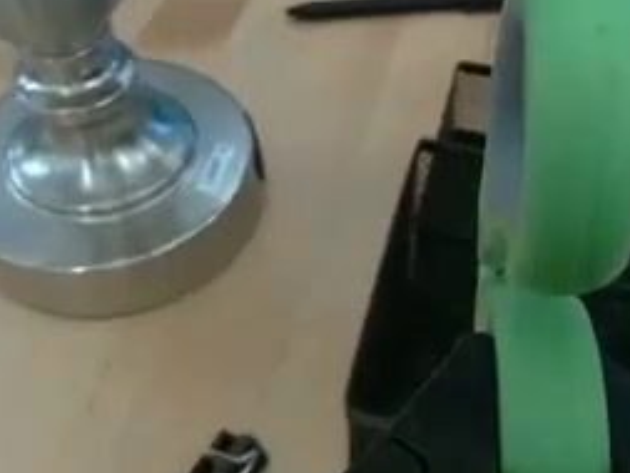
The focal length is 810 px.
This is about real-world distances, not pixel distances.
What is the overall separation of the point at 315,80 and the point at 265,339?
0.532 ft

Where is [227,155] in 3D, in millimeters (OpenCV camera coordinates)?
(-36, -35, 361)

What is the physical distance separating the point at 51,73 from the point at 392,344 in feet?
0.564

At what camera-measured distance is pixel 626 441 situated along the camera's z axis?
0.071 metres

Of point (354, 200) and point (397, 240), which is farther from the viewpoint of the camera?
point (354, 200)

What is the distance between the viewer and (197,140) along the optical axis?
36.3cm

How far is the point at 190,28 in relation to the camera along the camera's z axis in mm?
470

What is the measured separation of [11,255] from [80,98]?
0.226ft

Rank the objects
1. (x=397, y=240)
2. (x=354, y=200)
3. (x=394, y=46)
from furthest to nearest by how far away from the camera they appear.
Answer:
(x=394, y=46) > (x=354, y=200) > (x=397, y=240)

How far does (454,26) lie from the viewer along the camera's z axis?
18.30 inches

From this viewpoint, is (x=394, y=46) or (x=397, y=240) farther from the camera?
(x=394, y=46)

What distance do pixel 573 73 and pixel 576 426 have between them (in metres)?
0.033

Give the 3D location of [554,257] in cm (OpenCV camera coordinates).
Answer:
(2.4, 0.2, 7.8)

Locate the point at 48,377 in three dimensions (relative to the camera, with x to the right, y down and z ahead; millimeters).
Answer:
(-102, 55, 335)

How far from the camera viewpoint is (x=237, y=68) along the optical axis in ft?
1.468

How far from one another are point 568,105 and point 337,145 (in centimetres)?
33.8

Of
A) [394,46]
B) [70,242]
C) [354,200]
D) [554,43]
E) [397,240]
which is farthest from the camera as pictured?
[394,46]

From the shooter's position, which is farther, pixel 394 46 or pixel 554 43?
pixel 394 46

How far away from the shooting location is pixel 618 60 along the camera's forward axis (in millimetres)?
71

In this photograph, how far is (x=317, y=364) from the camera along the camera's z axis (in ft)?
1.087

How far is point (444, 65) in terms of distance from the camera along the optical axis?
443 millimetres

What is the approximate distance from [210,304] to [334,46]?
0.592 ft

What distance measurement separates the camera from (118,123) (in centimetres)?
33.7
